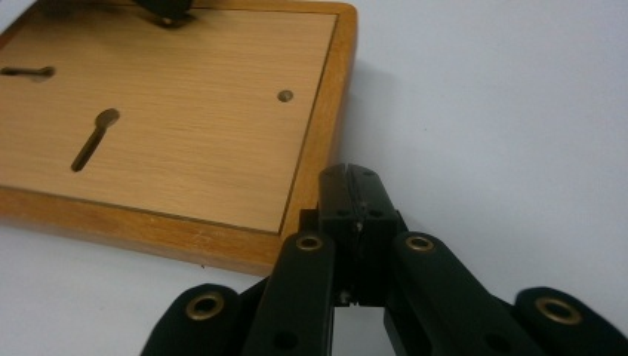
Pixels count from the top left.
> the small round screw at 285,95 further than 14 centimeters from cam
A. No
B. Yes
A
> What's the depth to the spot at 58,279?
A. 6.5 centimeters
B. 13.1 centimeters
B
> Work out how far the spot at 565,131 is from the camera's viewpoint.
A. 25.1 centimeters
B. 14.7 centimeters
B
> Tell me how far it is between the small round screw at 285,95 and the spot at 563,269.
A. 11.7 centimeters
B. 1.6 centimeters
C. 6.0 centimeters
D. 3.1 centimeters
A
> Depth estimate for the spot at 240,30, please.
A. 13.1 centimeters
B. 8.1 centimeters
A
